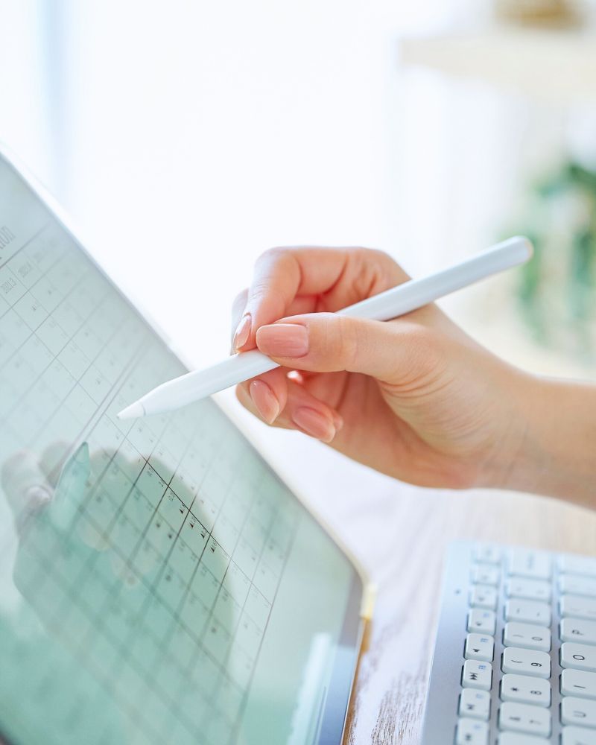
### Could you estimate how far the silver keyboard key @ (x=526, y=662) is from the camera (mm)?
360

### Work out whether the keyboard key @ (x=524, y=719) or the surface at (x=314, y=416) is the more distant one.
surface at (x=314, y=416)

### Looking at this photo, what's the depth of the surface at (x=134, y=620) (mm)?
324

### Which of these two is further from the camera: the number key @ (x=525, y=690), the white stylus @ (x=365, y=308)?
white stylus

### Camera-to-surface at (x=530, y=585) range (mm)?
401

